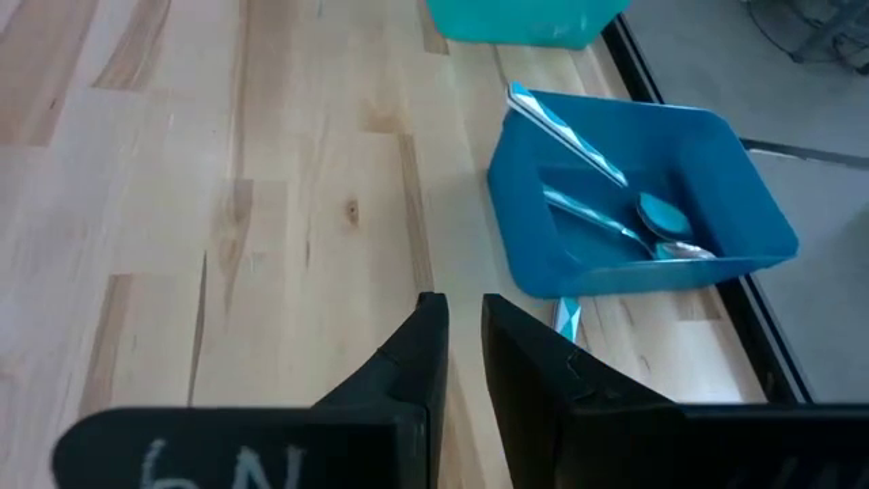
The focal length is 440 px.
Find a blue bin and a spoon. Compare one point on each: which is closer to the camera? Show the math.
Blue bin: at (671, 144), depth ≈ 35.9 cm
Spoon: at (666, 250), depth ≈ 32.5 cm
Depths: 32.5 < 35.9
Closer to the camera: spoon
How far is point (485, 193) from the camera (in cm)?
32.2
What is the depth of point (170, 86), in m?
0.293
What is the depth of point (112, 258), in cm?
23.1
